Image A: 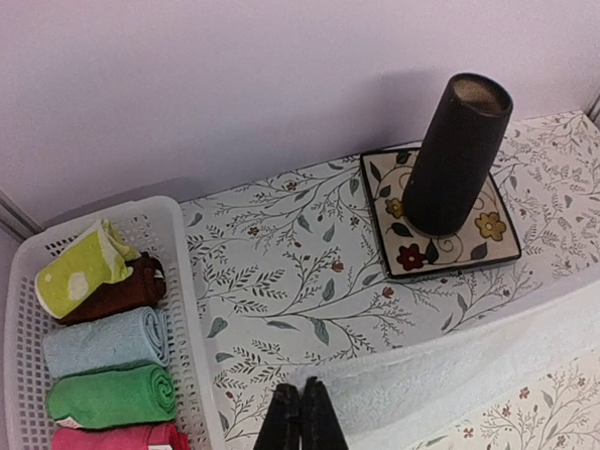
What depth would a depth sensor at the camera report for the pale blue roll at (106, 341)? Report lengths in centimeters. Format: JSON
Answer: {"estimate_cm": 33.7}
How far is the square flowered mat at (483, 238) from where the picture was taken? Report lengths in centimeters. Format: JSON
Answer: {"estimate_cm": 44.5}
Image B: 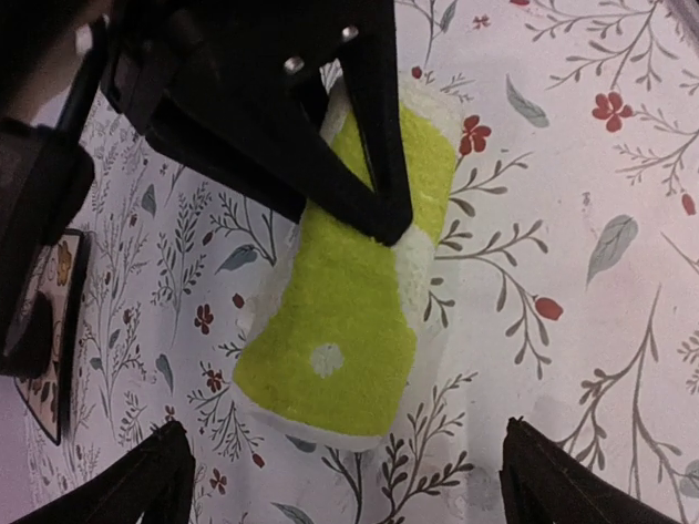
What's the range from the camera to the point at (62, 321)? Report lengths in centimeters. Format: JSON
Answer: {"estimate_cm": 27.5}
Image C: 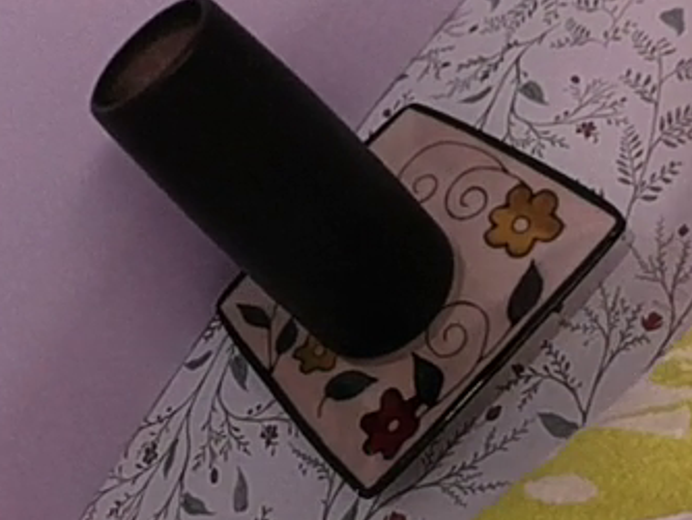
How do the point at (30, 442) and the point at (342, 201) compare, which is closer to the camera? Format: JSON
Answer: {"estimate": "point at (342, 201)"}
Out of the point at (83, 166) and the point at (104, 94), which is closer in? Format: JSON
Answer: {"estimate": "point at (104, 94)"}
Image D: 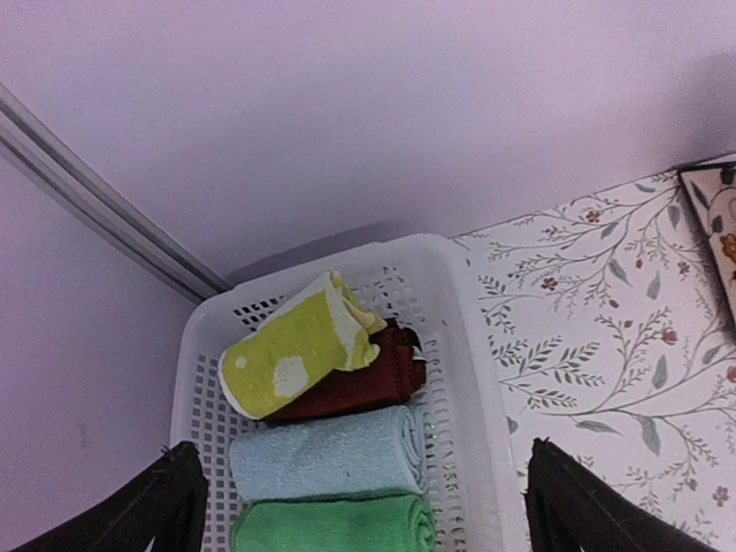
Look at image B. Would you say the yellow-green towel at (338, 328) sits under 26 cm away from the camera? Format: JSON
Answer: {"estimate": true}
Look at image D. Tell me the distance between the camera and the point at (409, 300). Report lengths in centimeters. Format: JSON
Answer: {"estimate_cm": 33.5}
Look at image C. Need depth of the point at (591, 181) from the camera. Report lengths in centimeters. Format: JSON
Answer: {"estimate_cm": 41.1}
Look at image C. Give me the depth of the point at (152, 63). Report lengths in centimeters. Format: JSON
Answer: {"estimate_cm": 30.2}
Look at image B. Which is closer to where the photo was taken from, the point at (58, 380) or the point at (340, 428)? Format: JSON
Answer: {"estimate": "point at (340, 428)"}
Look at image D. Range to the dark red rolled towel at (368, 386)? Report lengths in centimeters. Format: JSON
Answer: {"estimate_cm": 30.0}
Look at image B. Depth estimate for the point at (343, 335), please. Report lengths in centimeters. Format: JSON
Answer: {"estimate_cm": 10.7}
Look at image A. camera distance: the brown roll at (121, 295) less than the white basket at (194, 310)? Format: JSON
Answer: {"estimate": false}
